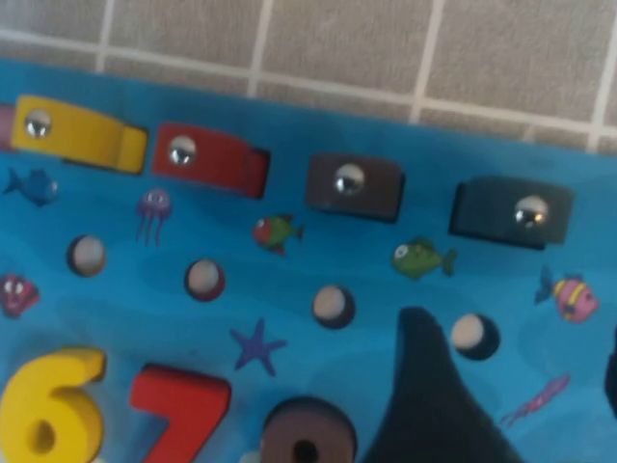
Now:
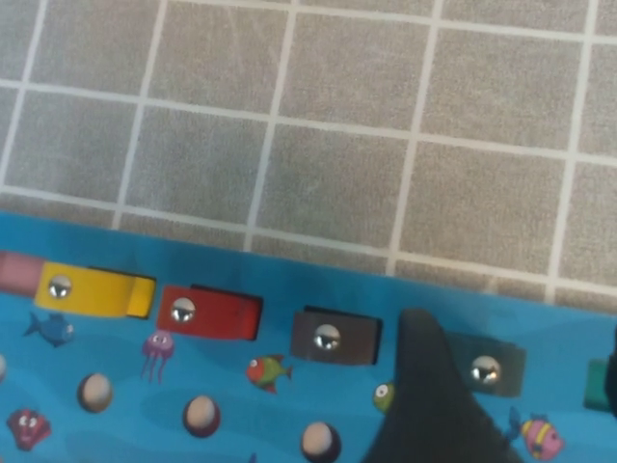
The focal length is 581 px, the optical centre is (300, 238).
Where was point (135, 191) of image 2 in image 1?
[120, 28]
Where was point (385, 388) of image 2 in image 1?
[404, 248]
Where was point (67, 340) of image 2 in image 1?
[52, 198]
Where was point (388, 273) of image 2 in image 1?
[411, 122]
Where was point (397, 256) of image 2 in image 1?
[423, 103]
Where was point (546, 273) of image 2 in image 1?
[590, 121]
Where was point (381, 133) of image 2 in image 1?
out of view
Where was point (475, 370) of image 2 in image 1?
[519, 213]
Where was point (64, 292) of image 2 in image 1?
[43, 131]
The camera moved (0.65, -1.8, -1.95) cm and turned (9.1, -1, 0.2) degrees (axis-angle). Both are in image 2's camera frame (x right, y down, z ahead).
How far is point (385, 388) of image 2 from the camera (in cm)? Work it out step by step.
In image 1: (404, 248)
Lens distortion: small
Without the rotation = (404, 248) rotated by (-9.1, 1, -0.2) degrees = (416, 341)
Disparity in y = 341 - 388 = -47 px
Pixels from centre = 341 - 238 = 103 px
Depth = (focal length · move down - pixels from centre · move ahead) / disparity = (581 · (-1.8) - 103 · (-1.95)) / (-47) = (-1045.8 - (-200.85)) / (-47) = -844.95 / (-47) = 18.0 cm
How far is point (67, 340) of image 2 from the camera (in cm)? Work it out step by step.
In image 1: (52, 198)
Lens distortion: small
Without the rotation = (52, 198) rotated by (-9.1, 1, -0.2) degrees = (64, 291)
Disparity in y = 291 - 340 = -49 px
Pixels from centre = 291 - 238 = 53 px
Depth = (focal length · move down - pixels from centre · move ahead) / disparity = (581 · (-1.8) - 53 · (-1.95)) / (-49) = (-1045.8 - (-103.35)) / (-49) = -942.45 / (-49) = 19.2 cm
